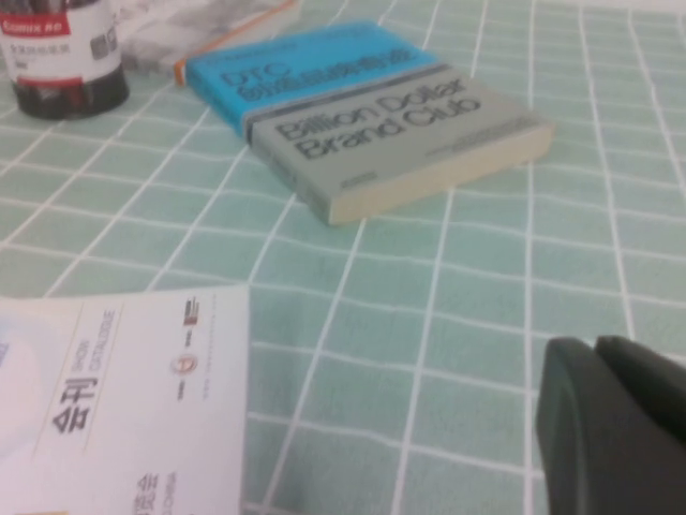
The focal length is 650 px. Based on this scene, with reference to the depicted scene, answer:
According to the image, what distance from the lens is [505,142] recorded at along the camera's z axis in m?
0.409

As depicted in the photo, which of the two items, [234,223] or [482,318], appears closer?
[482,318]

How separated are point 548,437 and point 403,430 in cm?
15.9

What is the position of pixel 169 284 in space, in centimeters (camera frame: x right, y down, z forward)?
(-8.5, 1.0, 33.6)

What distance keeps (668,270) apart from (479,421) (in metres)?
0.154

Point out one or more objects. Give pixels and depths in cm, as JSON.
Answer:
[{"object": "pen holder", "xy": [61, 67], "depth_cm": 46.2}]

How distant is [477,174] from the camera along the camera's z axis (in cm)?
41.1

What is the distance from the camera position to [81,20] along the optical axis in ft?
1.491

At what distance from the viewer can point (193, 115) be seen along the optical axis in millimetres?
488

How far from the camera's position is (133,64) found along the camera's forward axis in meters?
0.549

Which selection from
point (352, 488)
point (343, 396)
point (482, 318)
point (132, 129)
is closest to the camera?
point (352, 488)

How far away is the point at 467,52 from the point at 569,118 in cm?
14.1

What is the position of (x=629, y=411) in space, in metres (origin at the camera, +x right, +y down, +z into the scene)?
(0.034, 0.017, 0.075)

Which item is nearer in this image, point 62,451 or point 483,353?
point 62,451

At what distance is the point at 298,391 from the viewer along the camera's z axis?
0.281 metres

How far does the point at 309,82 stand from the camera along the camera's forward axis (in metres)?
0.473

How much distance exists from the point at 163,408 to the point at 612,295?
22.5 cm

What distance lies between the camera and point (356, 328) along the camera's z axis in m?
0.310
